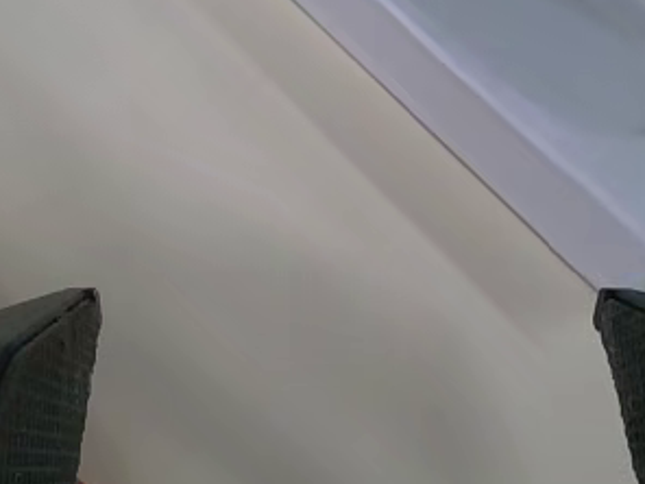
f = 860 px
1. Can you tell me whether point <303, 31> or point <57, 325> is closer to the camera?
point <57, 325>
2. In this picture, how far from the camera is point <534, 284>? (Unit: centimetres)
18.5
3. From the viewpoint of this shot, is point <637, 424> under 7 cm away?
no
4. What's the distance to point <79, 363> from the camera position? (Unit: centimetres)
9.5
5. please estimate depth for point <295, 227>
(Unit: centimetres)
18.1
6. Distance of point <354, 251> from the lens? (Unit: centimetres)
18.0
